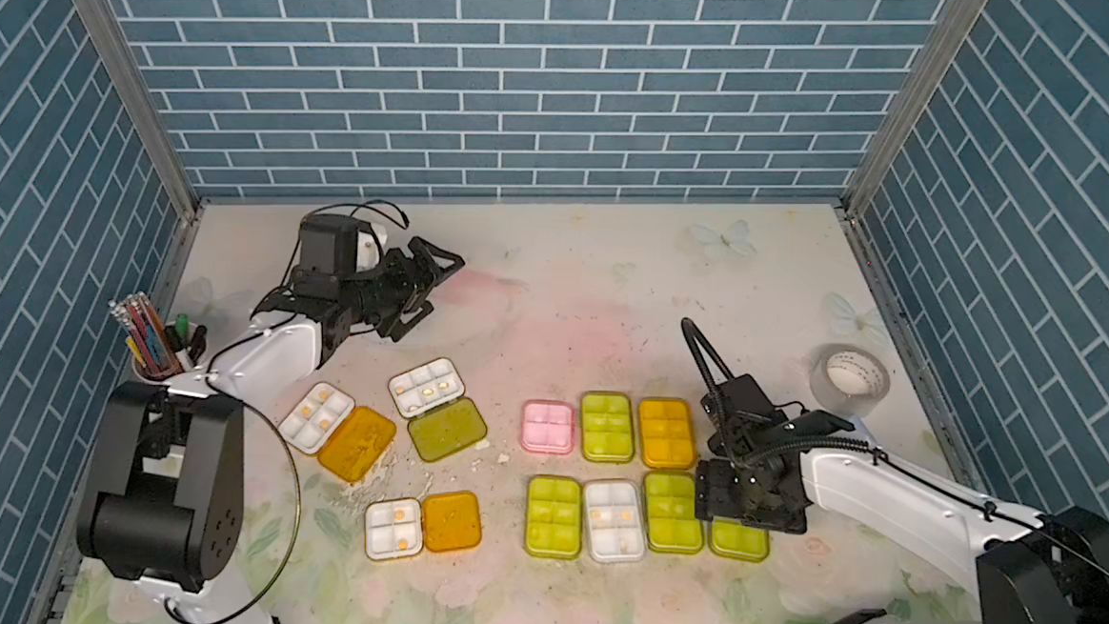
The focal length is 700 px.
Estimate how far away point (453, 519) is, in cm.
88.3
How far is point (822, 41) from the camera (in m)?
1.034
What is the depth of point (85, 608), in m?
0.816
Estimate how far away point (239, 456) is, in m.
0.506
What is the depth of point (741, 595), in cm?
82.8
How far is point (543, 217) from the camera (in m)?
1.224
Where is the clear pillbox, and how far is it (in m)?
(613, 509), 0.880 m
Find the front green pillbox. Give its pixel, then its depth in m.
(554, 502), 0.882 m
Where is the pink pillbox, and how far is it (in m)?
(545, 428), 0.949 m
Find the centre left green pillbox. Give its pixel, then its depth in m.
(442, 419), 0.972 m
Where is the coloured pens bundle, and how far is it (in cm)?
(161, 349), 89.6 cm
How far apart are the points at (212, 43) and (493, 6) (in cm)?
41.6
